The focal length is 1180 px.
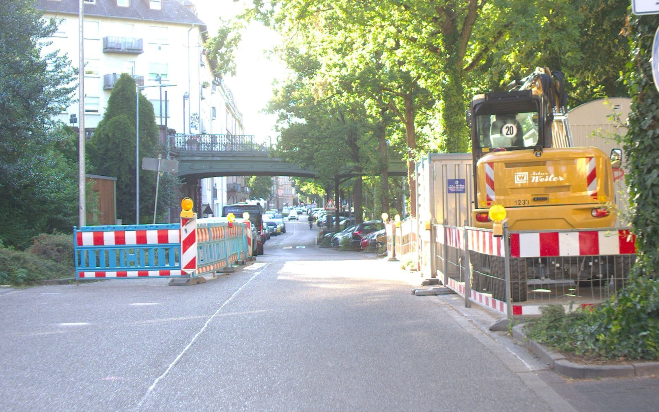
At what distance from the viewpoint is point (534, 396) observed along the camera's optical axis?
8.46m

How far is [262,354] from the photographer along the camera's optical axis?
10945 mm

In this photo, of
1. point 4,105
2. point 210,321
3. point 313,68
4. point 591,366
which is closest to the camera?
point 591,366

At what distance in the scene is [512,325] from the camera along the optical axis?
39.4 feet

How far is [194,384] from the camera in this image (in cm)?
928

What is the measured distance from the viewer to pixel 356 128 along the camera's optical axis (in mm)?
56545

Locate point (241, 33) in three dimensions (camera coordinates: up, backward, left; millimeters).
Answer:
(3557, -25040, 1824)

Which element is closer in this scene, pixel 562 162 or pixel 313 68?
pixel 562 162

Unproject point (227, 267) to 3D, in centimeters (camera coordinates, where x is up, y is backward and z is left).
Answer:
(-134, -2409, 204)

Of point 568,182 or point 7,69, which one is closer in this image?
point 568,182

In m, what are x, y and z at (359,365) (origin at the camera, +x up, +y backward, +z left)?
(-1.39, -10.09, -0.27)

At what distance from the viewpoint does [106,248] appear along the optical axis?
2163cm

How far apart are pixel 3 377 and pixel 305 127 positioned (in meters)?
49.3

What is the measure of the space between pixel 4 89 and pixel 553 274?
16073 millimetres

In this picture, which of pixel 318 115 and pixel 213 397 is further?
pixel 318 115

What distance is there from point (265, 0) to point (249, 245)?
8566 mm

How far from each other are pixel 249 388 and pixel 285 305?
6.86 m

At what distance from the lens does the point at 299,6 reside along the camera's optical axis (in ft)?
86.7

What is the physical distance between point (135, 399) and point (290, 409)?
1.19m

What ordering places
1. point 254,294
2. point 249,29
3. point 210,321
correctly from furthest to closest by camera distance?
1. point 249,29
2. point 254,294
3. point 210,321

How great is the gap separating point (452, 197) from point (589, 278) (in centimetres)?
570

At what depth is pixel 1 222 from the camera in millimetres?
31443

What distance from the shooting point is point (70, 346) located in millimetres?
11769
